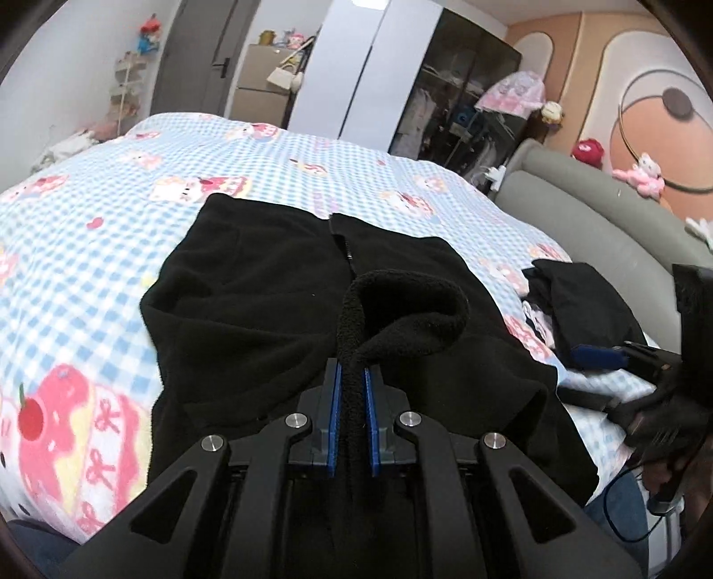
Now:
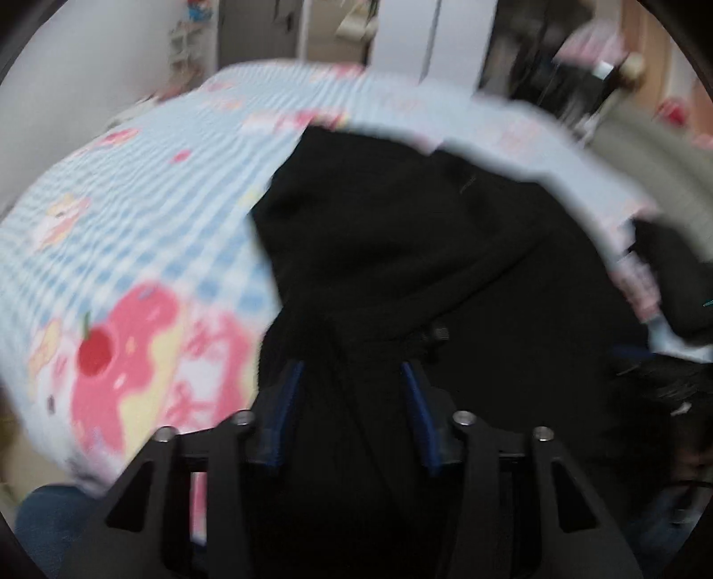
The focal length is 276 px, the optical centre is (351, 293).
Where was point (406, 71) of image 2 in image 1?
[325, 125]
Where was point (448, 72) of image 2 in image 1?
[366, 126]
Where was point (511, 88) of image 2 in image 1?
[426, 140]
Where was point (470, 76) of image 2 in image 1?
[386, 130]
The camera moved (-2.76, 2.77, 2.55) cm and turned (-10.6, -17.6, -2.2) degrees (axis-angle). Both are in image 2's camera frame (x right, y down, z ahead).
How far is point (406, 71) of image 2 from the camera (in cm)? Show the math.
Match in image 1: (325, 125)
Lens distortion: too large to triangulate
Estimated depth ~ 142.0 cm
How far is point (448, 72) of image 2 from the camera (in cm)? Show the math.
Match in image 1: (366, 126)
Lens distortion: too large to triangulate
Estimated depth ~ 136.8 cm
